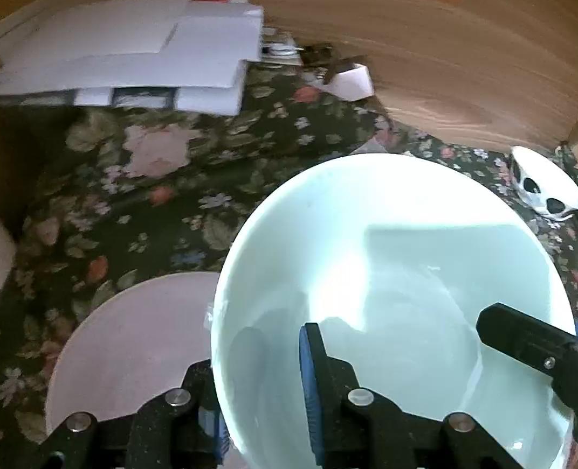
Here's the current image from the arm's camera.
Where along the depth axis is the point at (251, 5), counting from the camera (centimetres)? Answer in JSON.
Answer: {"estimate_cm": 24.1}
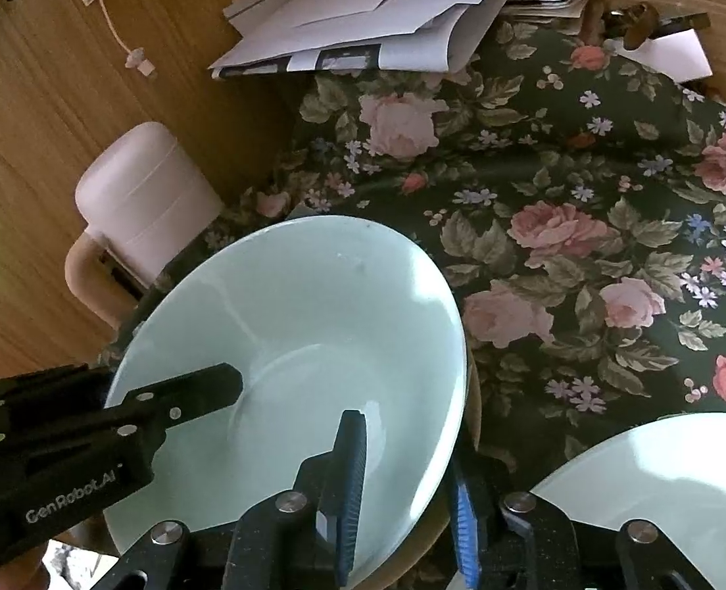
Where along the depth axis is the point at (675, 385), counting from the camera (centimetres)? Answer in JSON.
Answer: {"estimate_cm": 14.3}
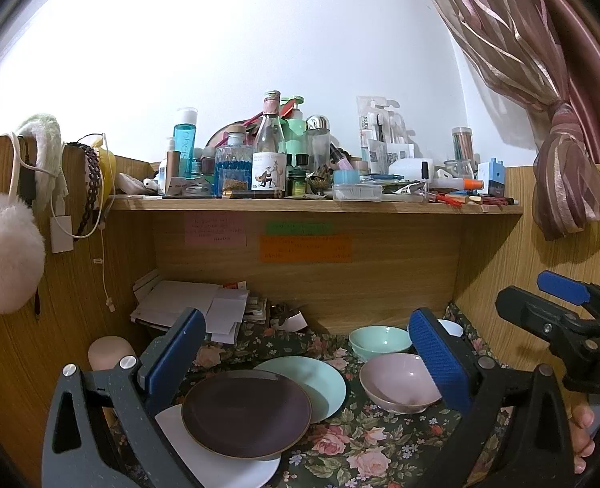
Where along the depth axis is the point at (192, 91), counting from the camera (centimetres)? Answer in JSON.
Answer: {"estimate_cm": 47.2}
